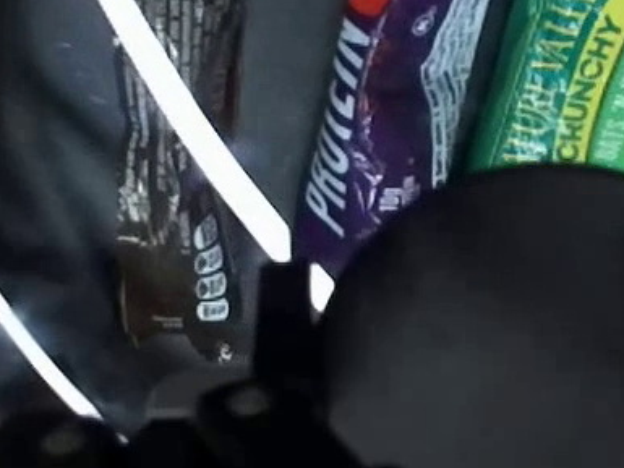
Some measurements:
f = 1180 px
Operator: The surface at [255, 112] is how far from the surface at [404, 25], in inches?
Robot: 2.2in.
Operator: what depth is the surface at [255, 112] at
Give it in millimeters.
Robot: 297mm.
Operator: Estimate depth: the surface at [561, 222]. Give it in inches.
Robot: 5.9in.
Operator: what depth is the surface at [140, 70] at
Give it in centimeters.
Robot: 27.3cm.
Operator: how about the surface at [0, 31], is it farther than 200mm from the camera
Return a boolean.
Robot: True
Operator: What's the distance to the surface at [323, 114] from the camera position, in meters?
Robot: 0.297m.
